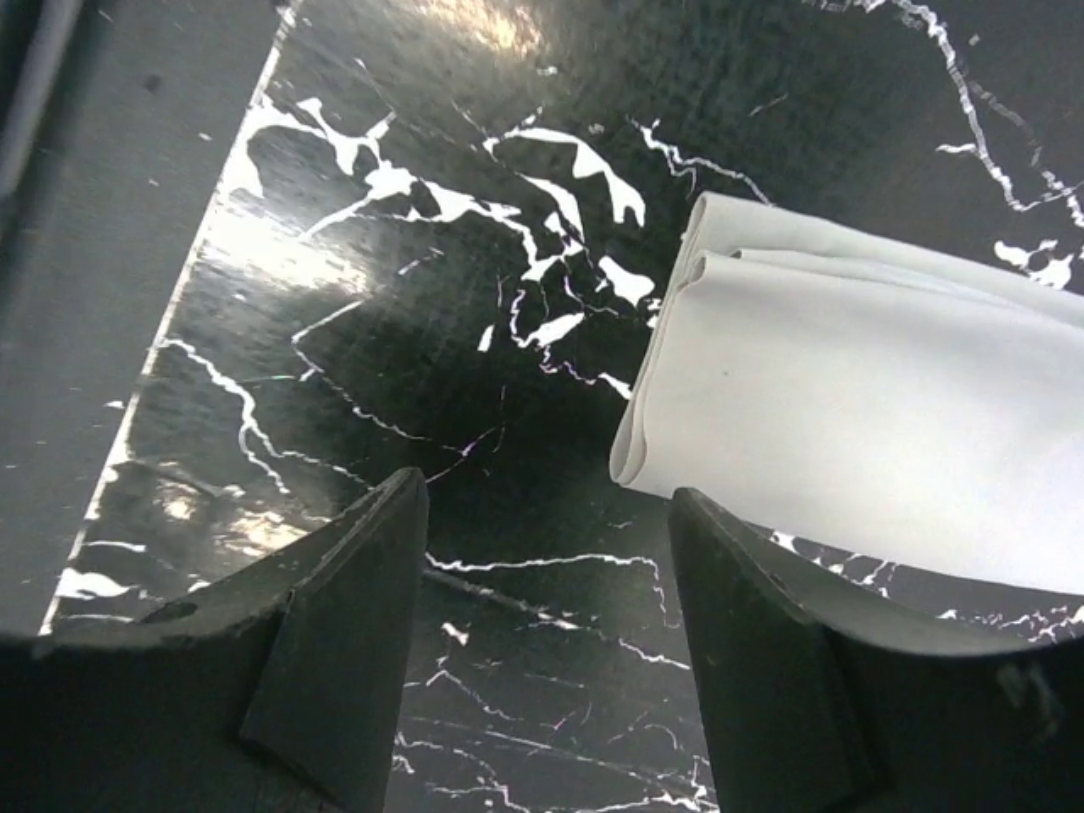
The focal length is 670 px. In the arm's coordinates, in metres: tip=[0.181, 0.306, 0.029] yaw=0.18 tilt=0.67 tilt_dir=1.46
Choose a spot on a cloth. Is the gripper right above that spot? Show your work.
Cloth: at (868, 393)
Where the gripper would land: (527, 476)
Offset right in the image ≈ 0.092 m
Offset up in the image ≈ 0.017 m
Image right, in the arm's axes = (cos(yaw), sin(yaw)) = (cos(0.18), sin(0.18)) = (0.984, 0.179)
Image up, in the arm's axes = (-sin(yaw), cos(yaw)) = (-0.179, 0.984)
Move = offset right * image right + offset up * image up = 0.092 * (0.984, 0.179) + 0.017 * (-0.179, 0.984) = (0.087, 0.033) m
New position = tip + move = (0.181, 0.306) + (0.087, 0.033) = (0.268, 0.339) m
Length of the move = sqrt(0.087^2 + 0.033^2) = 0.093 m
Lined up (within 0.02 m)? 0.093 >= 0.02, so no
